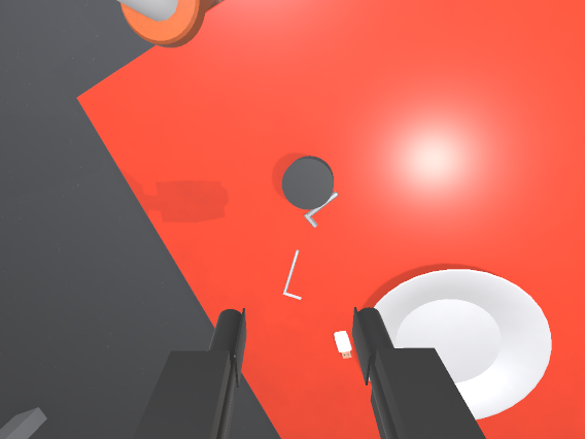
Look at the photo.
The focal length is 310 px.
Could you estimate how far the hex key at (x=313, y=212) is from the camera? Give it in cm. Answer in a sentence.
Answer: The hex key at (x=313, y=212) has a depth from the camera of 38.3 cm.
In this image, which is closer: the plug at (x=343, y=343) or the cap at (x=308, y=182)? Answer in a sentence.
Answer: Of the plug at (x=343, y=343) and the cap at (x=308, y=182), nearest the camera position is the cap.
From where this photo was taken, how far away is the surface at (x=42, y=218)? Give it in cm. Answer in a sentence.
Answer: The surface at (x=42, y=218) lies at roughly 147.1 cm from the camera.
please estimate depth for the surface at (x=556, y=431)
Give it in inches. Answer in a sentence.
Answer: The distance between the lens and the surface at (x=556, y=431) is 17.2 in.
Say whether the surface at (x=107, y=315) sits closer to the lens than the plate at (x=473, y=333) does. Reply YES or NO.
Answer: NO
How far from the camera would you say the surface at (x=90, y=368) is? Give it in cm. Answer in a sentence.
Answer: The surface at (x=90, y=368) appears at a camera distance of 171.1 cm.
